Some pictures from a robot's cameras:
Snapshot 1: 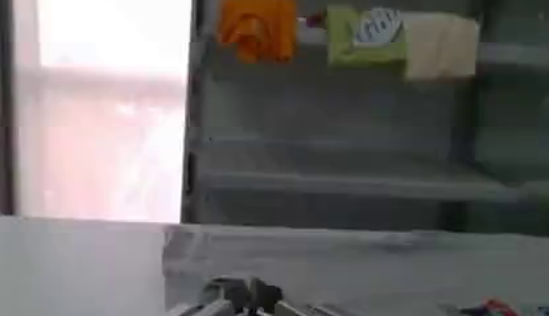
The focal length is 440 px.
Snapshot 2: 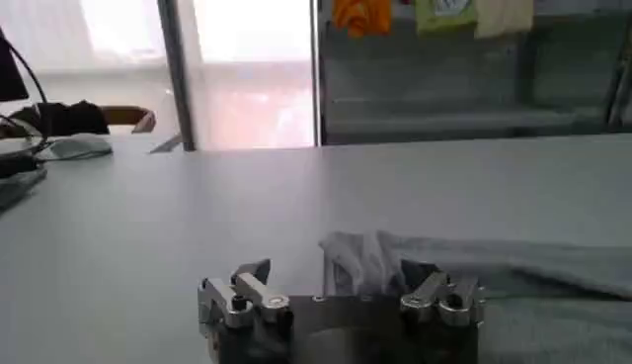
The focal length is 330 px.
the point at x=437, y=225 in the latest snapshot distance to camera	327 mm.
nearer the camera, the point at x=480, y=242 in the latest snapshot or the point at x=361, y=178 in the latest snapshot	The point at x=480, y=242 in the latest snapshot.
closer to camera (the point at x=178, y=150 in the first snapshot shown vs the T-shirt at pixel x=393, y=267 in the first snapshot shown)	The T-shirt at pixel x=393, y=267 in the first snapshot shown.
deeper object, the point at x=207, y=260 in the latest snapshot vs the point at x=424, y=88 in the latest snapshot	The point at x=424, y=88 in the latest snapshot.
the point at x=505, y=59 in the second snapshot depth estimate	1419 mm.
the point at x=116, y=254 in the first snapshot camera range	436 mm.
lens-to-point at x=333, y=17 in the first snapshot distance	1066 mm.
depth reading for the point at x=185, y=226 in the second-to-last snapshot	529 mm.
